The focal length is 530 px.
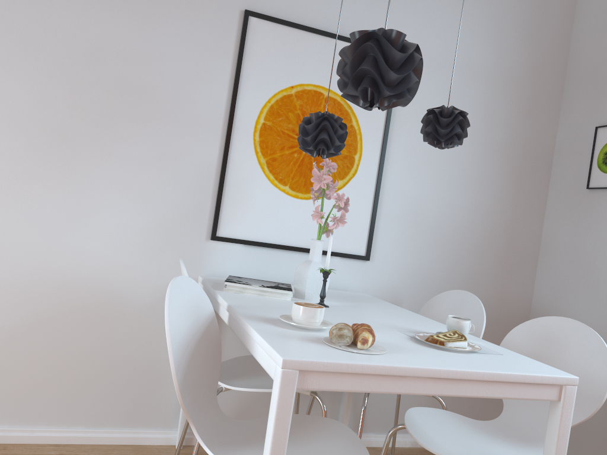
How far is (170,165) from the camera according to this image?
2313mm

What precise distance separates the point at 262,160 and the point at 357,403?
1.31m

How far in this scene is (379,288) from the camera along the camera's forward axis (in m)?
2.65

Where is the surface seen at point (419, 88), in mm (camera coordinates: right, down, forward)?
(673, -677, 2673)

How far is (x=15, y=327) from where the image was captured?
2.15 metres

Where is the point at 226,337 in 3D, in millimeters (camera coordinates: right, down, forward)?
(-284, 534, 2424)

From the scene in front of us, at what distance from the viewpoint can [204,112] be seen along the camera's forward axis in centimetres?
235

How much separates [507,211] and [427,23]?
109 centimetres

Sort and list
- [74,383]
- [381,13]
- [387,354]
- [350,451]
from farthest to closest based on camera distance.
[381,13]
[74,383]
[350,451]
[387,354]

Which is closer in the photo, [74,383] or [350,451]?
[350,451]

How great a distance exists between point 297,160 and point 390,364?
1.41 meters

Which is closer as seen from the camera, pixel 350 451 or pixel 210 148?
pixel 350 451

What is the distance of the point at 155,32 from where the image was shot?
2.27 meters

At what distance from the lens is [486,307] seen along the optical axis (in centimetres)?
286

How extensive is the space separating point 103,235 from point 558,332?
72.1 inches

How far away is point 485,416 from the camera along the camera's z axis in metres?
2.89

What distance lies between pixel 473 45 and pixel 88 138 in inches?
77.9

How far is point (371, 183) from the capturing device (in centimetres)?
260

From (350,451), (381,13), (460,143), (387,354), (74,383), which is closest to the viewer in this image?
(387,354)

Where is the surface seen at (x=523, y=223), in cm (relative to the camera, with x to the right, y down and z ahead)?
(130, 1, 291)

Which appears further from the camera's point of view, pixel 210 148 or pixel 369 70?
pixel 210 148

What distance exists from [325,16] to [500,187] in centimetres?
131

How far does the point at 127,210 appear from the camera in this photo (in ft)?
7.44
